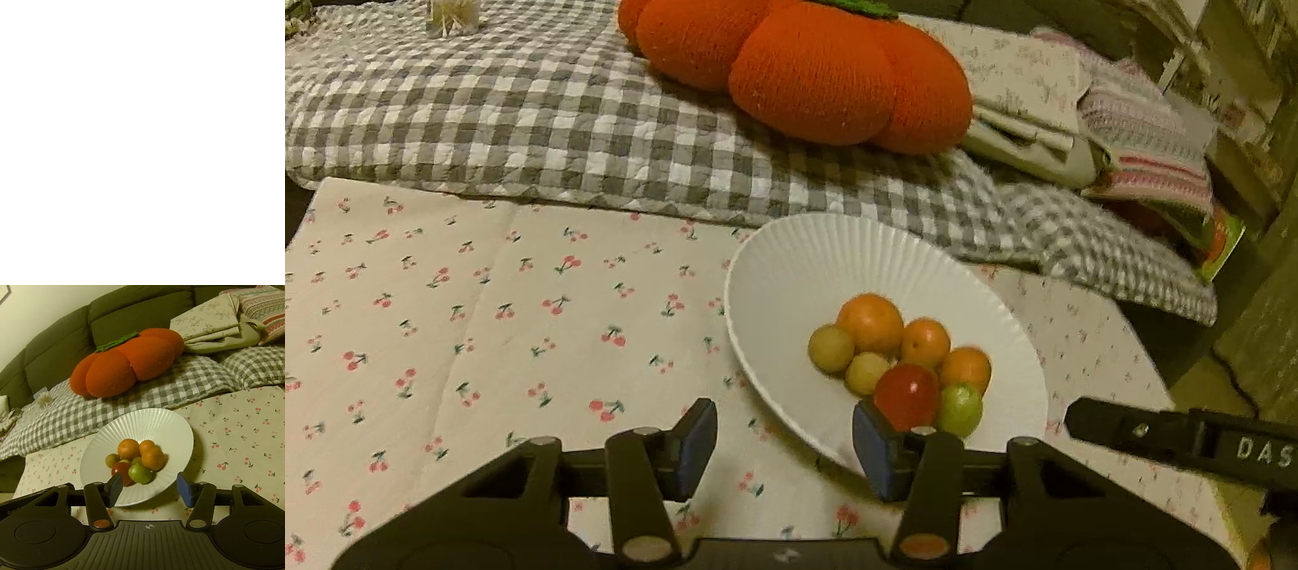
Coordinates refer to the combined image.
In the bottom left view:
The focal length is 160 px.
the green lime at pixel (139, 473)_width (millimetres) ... 35
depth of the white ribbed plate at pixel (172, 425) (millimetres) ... 299
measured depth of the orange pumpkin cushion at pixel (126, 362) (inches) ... 13.7
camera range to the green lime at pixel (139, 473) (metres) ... 0.229
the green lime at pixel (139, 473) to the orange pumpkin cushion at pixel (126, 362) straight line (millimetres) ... 258
